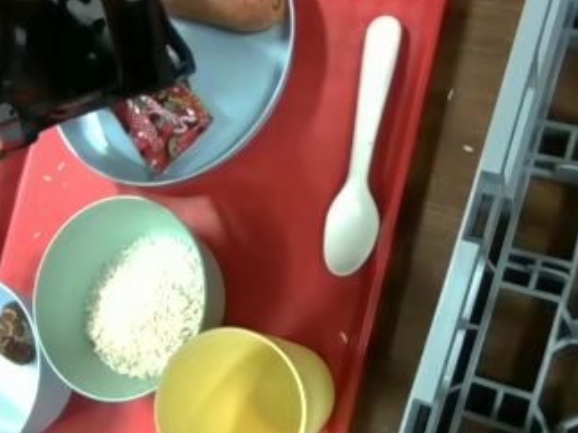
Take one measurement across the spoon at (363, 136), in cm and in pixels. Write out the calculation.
True span ≈ 15.5 cm
Edges: (346, 274), (378, 18)
Span in the image = √((378 - 346)² + (274 - 18)²) = 258 px
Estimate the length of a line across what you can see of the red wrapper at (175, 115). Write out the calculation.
True span ≈ 5.2 cm
Edges: (132, 142), (200, 101)
Span in the image = √((200 - 132)² + (142 - 101)²) = 79 px
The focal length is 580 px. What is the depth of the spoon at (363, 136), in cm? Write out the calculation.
Depth = focal length · true span / span in the image = 580 · 15.5 / 258 = 34.8 cm
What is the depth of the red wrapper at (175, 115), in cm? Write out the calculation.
Depth = focal length · true span / span in the image = 580 · 5.2 / 79 = 38.2 cm
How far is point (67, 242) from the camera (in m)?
0.354
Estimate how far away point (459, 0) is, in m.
0.346
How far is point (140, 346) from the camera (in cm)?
36.4
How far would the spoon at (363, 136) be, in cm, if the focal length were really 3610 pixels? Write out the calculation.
Depth = focal length · true span / span in the image = 3610 · 15.5 / 258 = 216.9 cm
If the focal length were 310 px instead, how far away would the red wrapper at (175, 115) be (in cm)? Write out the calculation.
Depth = focal length · true span / span in the image = 310 · 5.2 / 79 = 20.4 cm
